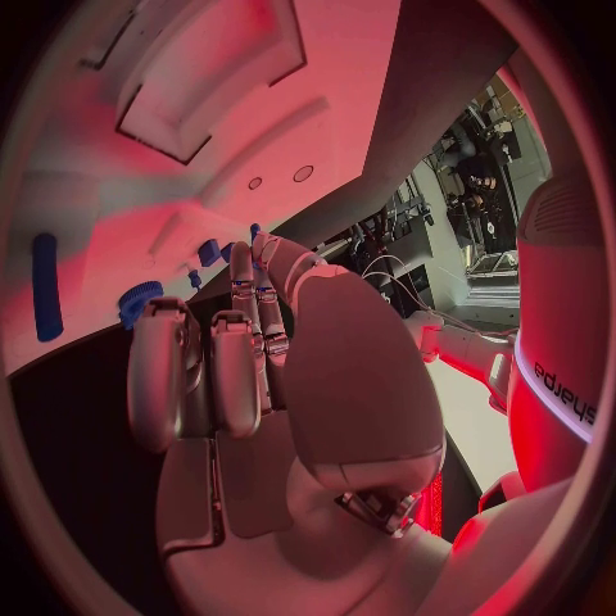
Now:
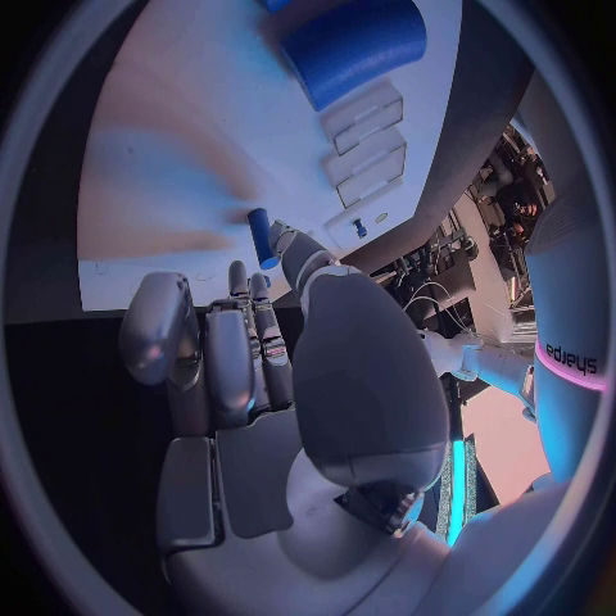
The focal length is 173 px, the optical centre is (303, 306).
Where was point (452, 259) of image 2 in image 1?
[409, 226]
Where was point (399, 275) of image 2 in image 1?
[355, 241]
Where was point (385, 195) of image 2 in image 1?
[301, 130]
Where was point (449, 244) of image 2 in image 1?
[407, 211]
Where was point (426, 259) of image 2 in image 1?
[382, 227]
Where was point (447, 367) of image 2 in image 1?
hidden
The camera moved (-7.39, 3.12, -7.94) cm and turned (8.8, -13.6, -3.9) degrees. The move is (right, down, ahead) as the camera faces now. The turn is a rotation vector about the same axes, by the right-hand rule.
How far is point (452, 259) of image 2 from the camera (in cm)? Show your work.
Match in image 1: (409, 226)
Lens distortion: too large to triangulate
Estimated depth ≈ 116.2 cm
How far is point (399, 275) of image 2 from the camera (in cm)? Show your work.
Match in image 1: (355, 241)
Lens distortion: too large to triangulate
Estimated depth ≈ 143.3 cm
